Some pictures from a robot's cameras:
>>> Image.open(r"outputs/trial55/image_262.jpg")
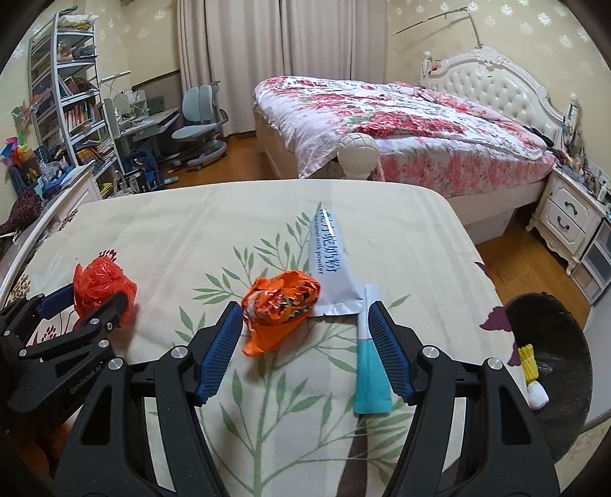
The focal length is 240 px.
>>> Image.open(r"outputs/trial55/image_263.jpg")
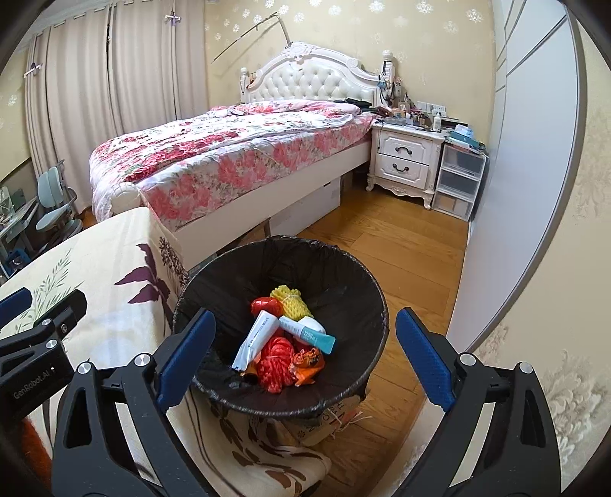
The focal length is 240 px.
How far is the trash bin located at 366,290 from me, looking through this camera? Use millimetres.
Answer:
311
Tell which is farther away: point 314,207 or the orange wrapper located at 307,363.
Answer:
point 314,207
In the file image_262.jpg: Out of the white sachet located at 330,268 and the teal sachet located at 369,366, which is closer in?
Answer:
teal sachet
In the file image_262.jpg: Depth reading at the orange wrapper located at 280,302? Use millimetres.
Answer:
133
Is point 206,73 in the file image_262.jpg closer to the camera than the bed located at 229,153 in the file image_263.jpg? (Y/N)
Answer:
N
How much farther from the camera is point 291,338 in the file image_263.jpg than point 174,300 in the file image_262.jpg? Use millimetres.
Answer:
147
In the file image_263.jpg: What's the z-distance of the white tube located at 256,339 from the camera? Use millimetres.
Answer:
296
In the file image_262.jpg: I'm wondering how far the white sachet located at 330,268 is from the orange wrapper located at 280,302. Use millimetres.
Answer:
60
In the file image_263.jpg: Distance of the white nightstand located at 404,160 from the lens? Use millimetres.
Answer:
1513
